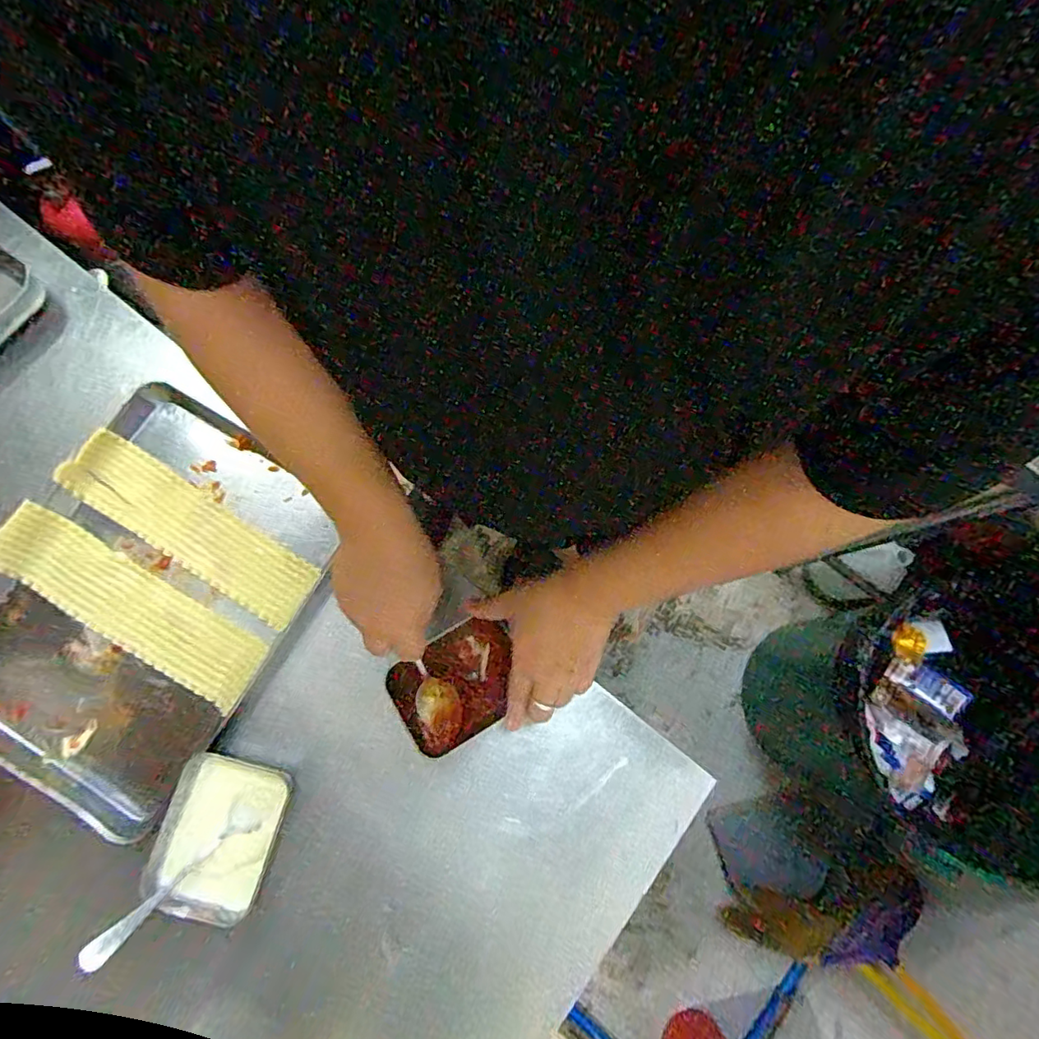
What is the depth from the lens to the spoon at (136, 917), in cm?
50.5
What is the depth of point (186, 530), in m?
0.59
